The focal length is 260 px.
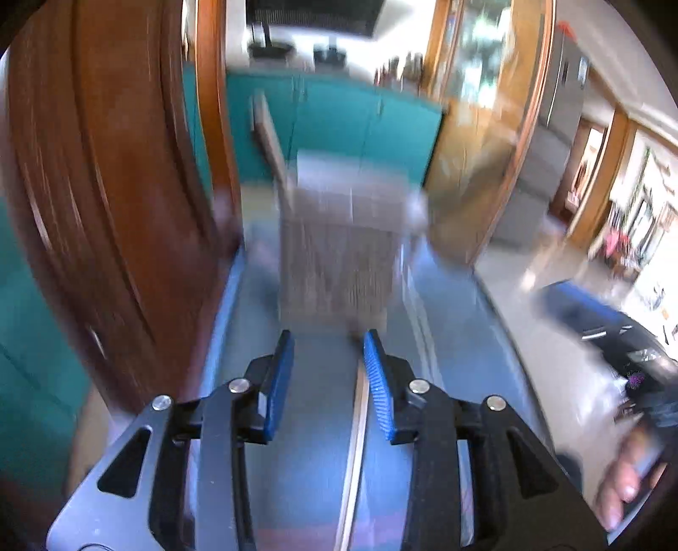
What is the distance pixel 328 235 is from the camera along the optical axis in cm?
21.5

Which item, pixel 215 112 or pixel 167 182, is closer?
pixel 167 182

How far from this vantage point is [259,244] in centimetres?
35.2

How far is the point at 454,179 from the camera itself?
1198 millimetres

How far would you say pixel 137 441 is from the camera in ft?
0.150

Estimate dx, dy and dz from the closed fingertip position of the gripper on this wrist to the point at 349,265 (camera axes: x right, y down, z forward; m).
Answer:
(0.020, -0.042, 0.107)

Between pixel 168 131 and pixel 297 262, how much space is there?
6.39 inches

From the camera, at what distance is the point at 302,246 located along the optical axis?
223 millimetres

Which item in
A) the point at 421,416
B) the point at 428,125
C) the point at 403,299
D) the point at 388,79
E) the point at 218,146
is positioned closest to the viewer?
the point at 421,416

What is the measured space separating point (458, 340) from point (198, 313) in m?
0.309

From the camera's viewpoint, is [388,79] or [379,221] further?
[388,79]

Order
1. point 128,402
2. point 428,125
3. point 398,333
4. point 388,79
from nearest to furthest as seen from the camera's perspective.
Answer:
point 128,402
point 398,333
point 428,125
point 388,79

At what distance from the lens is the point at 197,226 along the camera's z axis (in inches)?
8.57

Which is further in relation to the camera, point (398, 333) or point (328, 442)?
point (398, 333)

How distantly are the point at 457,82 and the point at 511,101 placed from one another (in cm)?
57.8

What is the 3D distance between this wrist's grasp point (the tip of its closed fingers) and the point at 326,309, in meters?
0.147

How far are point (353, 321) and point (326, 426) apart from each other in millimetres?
121

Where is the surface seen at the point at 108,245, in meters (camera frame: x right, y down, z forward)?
(-0.116, -0.015, 0.100)

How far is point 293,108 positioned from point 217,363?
141.4 cm

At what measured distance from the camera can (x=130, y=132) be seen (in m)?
0.108

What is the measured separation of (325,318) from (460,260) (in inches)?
40.88

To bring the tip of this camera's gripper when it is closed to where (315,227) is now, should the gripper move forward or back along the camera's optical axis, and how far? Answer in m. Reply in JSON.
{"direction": "forward", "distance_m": 0.079}

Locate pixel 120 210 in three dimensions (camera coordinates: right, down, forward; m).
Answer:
(-0.118, -0.036, 0.111)

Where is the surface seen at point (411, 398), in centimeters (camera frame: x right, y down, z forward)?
(2.6, 3.8, 7.0)

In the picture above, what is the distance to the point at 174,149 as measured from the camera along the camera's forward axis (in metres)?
0.164

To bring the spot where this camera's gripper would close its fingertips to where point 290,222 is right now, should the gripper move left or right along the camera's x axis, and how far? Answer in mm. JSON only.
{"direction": "left", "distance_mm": 30}

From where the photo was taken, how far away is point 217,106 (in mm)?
227
